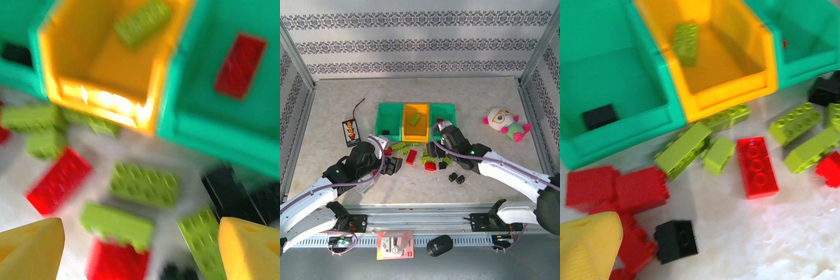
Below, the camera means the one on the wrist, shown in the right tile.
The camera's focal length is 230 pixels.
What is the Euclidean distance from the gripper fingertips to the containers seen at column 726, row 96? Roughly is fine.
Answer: Approx. 7 in.
